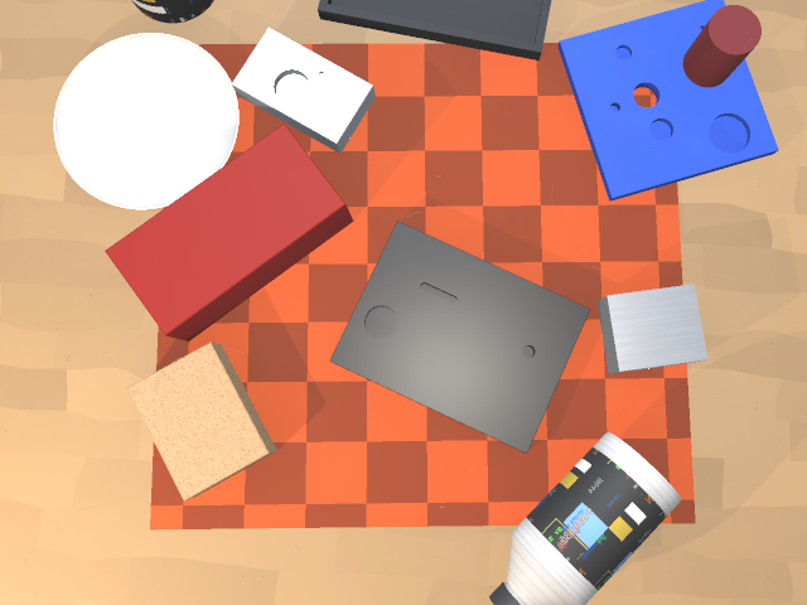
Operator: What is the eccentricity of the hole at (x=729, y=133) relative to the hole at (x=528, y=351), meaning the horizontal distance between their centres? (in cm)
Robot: 23.1 centimeters
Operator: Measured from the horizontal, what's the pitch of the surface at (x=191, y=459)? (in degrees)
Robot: 0°
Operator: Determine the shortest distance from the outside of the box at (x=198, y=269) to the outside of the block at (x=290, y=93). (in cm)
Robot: 1.2 centimeters
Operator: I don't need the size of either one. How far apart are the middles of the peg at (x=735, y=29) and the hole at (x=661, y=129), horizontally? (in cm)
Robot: 6.5 centimeters
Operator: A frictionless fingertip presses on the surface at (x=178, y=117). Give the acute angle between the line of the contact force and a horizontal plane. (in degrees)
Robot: 90°
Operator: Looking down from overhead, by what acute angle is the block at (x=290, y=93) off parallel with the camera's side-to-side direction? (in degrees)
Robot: 31°
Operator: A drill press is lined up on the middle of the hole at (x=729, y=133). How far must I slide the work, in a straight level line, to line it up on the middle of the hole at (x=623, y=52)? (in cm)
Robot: 10.3 centimeters
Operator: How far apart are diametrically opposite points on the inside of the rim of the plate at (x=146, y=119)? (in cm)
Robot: 13.8 centimeters
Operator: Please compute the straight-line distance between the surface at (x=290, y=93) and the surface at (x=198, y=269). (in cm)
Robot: 15.6 centimeters
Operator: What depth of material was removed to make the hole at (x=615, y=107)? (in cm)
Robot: 0.7 centimeters
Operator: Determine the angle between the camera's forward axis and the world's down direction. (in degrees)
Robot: 8°
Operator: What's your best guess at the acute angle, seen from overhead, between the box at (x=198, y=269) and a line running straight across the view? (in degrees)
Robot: 37°
